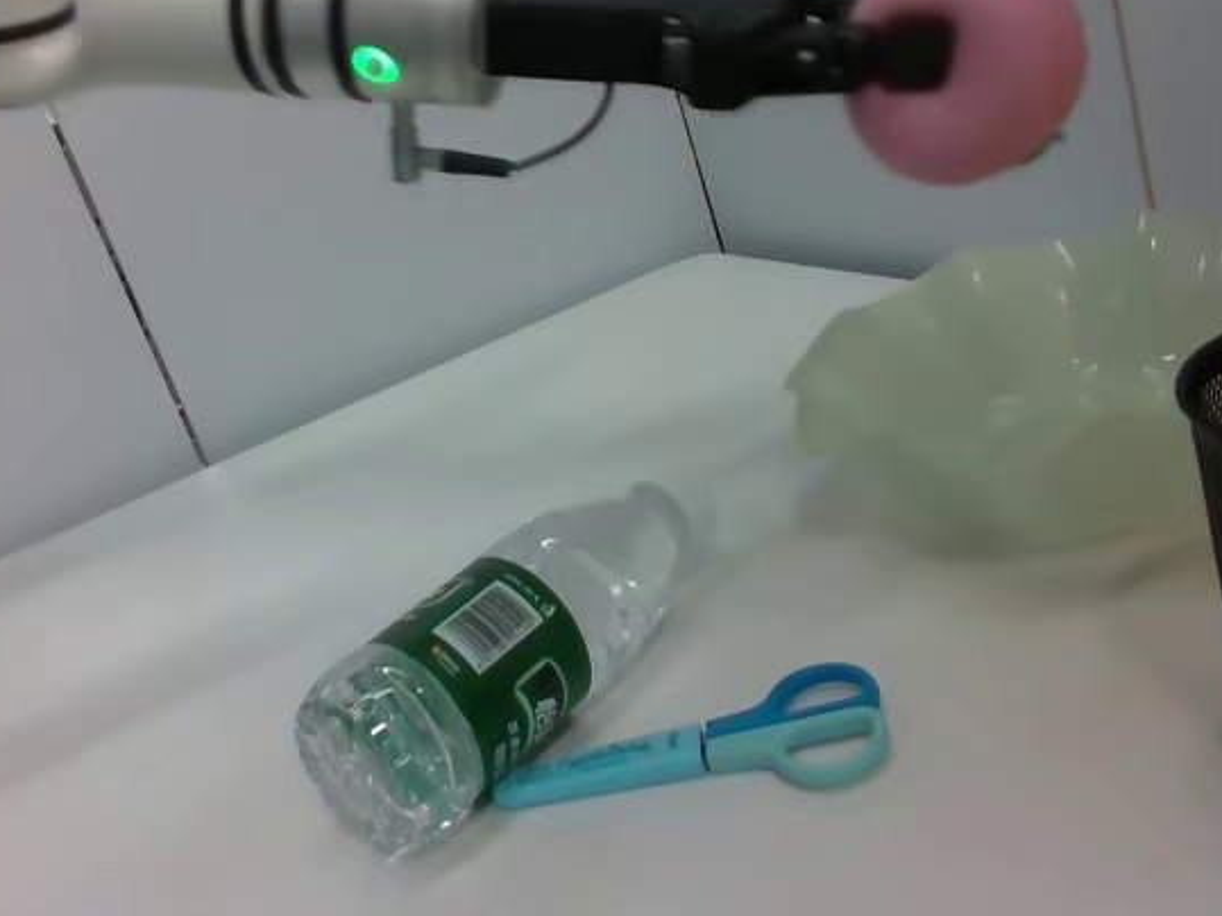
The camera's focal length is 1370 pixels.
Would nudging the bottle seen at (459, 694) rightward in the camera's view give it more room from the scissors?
no
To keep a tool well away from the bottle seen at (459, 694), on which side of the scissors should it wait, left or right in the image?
right
